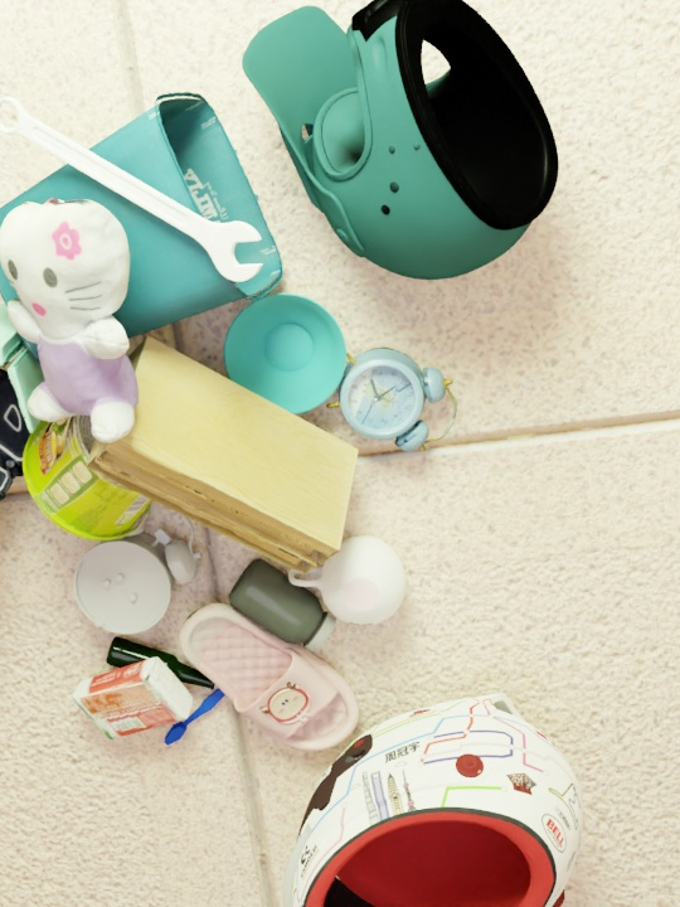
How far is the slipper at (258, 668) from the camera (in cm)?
124.7
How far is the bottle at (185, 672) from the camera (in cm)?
128.0
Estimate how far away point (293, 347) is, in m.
1.138
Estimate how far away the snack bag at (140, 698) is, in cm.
127.0
